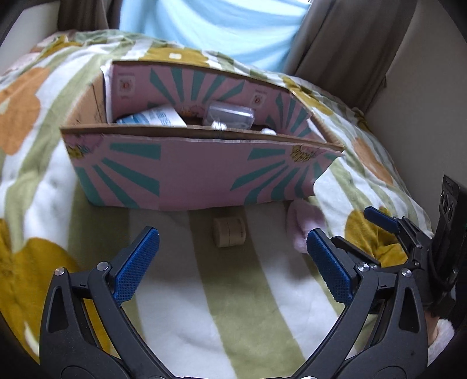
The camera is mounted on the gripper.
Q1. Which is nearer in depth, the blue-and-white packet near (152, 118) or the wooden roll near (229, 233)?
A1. The wooden roll is nearer the lens.

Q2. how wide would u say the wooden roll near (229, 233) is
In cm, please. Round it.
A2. About 3 centimetres.

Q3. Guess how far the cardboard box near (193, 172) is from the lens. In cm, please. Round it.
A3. Roughly 15 centimetres.

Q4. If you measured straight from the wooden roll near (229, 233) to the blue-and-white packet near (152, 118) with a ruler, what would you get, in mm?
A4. Straight line: 175 millimetres.

